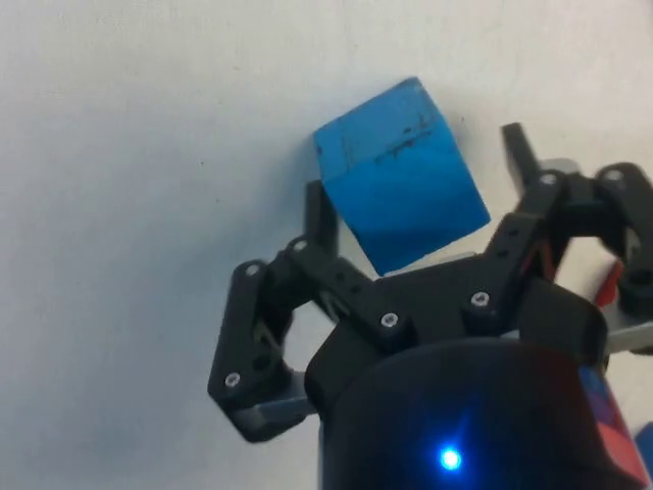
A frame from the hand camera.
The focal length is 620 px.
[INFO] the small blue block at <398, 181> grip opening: 45 millimetres
